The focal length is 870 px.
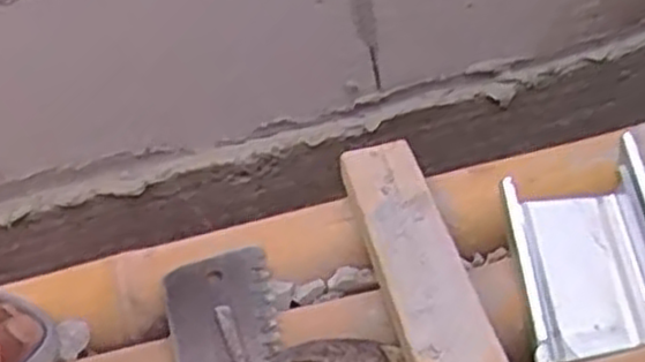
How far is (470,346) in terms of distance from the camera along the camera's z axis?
455mm

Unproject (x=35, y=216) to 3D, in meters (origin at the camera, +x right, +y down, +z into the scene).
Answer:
(-0.274, 0.034, 0.827)

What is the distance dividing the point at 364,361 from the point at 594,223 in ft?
0.564

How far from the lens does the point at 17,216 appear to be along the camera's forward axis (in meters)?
0.833

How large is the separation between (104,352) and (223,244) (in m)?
0.102

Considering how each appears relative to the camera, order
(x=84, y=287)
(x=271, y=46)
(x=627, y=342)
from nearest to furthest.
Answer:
(x=627, y=342)
(x=84, y=287)
(x=271, y=46)

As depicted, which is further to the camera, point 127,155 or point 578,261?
point 127,155

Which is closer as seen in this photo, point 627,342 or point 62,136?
point 627,342

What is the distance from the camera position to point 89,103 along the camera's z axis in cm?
81.2

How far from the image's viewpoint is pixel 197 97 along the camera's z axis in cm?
80.7

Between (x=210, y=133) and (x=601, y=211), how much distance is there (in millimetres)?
404

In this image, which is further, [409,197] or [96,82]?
[96,82]

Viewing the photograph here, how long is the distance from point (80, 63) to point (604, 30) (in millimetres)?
561

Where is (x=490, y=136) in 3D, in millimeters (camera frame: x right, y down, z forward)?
(173, -46, 897)

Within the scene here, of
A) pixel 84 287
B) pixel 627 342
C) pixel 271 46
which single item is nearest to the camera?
pixel 627 342

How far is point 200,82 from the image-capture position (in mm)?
803

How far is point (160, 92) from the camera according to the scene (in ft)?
2.654

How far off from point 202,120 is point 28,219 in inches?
7.65

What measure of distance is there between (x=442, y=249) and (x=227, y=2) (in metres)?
0.353

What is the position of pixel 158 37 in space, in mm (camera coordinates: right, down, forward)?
(-148, -130, 784)

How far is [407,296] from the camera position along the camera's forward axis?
493 mm

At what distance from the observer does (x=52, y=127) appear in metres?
0.817

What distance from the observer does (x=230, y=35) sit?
77.7 centimetres
